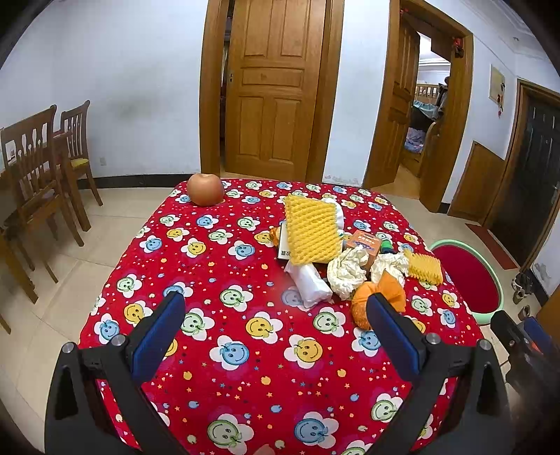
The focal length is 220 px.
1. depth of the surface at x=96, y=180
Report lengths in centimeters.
Around 160.8 centimeters.
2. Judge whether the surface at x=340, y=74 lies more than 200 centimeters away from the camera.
No
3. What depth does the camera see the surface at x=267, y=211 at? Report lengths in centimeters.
That's 41.3 centimeters.
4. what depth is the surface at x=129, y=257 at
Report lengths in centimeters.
I'd estimate 26.8 centimeters.
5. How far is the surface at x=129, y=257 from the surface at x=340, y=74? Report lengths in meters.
Approximately 1.596 meters.
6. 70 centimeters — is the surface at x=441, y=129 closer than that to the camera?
No
